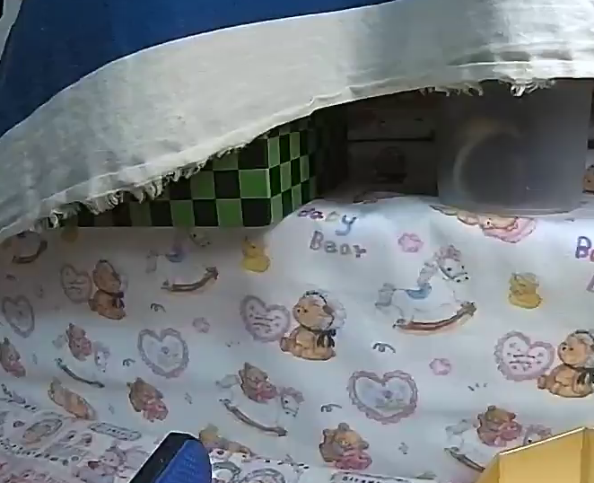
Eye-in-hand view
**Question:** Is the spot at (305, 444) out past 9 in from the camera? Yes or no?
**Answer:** yes

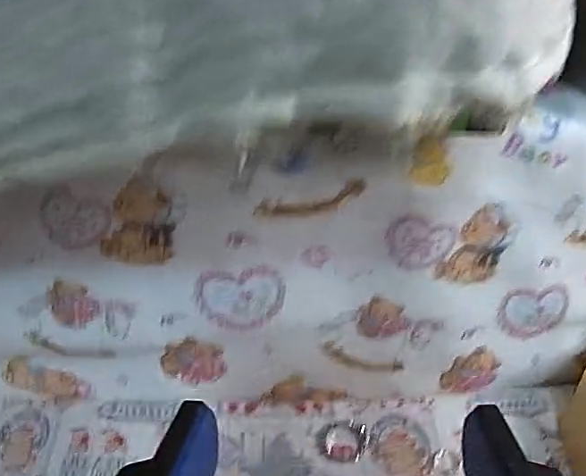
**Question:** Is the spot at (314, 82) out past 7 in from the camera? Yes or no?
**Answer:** no

